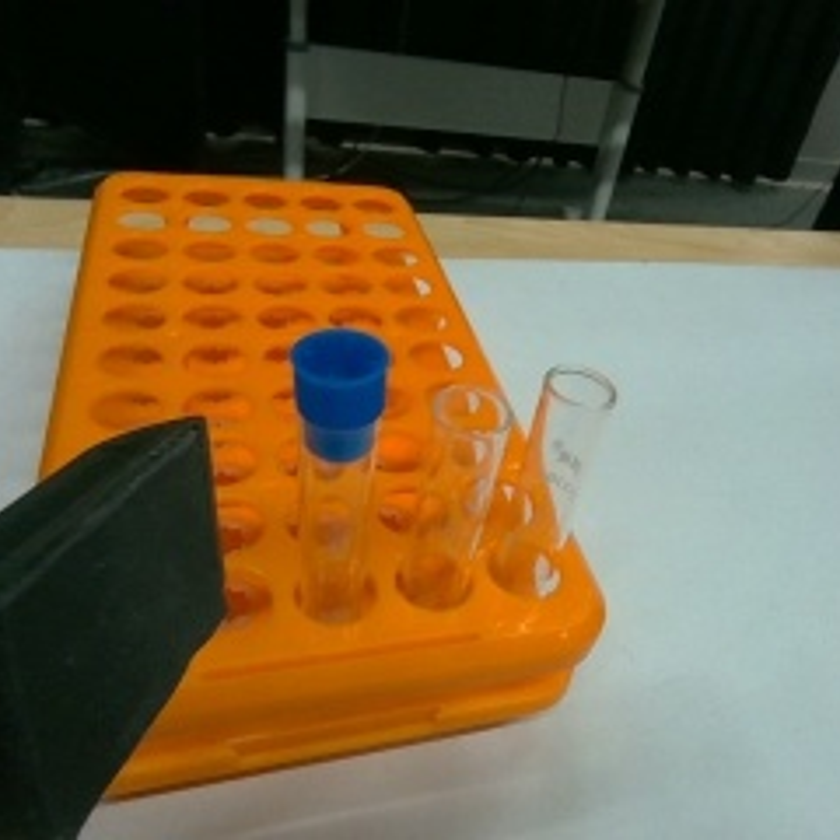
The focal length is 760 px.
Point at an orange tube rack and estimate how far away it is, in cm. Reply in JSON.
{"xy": [229, 264], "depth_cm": 26.8}
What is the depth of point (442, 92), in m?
1.677
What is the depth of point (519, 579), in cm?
18.2
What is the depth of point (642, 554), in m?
0.265
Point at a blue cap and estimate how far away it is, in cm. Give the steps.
Pixel: (337, 358)
Edge pixels: (339, 330), (339, 460)
Apparent size = 460 - 330 = 130 px
Real size ~ 2.3 cm
Distance from the camera = focal length * real size / apparent size = 760 * 2.3 / 130 = 13.4 cm
